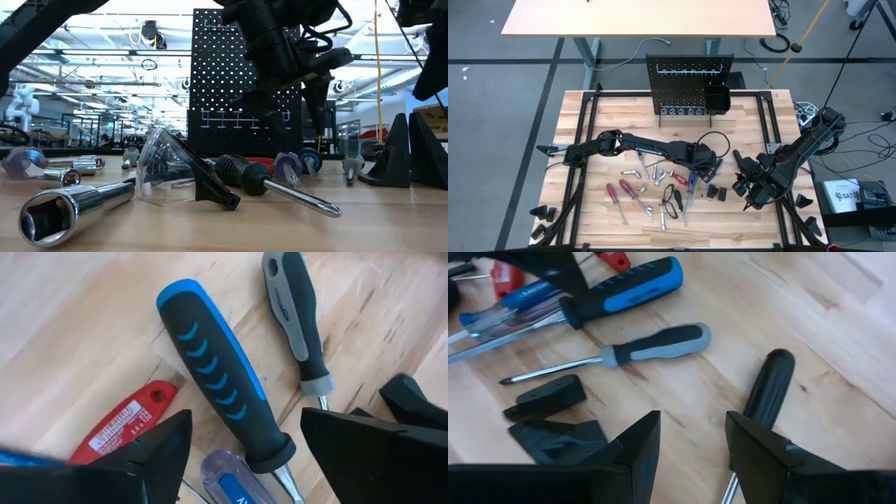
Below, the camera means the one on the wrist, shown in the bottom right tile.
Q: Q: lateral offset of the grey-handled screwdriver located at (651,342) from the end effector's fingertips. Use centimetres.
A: Left: 3.0 cm.
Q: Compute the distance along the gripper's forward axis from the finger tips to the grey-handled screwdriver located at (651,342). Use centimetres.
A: ~10.8 cm.
